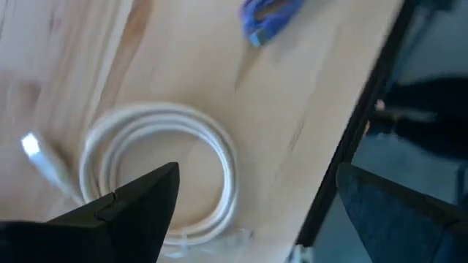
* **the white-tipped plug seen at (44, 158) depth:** 7.5 inches.
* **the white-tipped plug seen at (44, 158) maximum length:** 2.8 inches.
